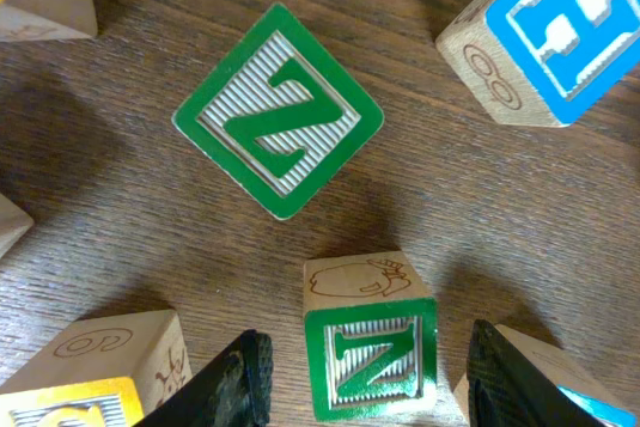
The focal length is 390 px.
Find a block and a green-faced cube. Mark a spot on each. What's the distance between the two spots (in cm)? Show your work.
Block: pixel (370, 315), depth: about 8.5 cm
Green-faced cube: pixel (279, 116), depth: about 7.4 cm
Gap across the image: about 4.5 cm
Depth gap = 8.5 - 7.4 = 1.1 cm
Total distance = sqrt(gap across the image^2 + depth gap^2) = sqrt(4.5^2 + 1.1^2) = 4.6 cm
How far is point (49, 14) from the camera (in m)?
0.077
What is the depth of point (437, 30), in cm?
10.3
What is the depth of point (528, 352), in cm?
11.6
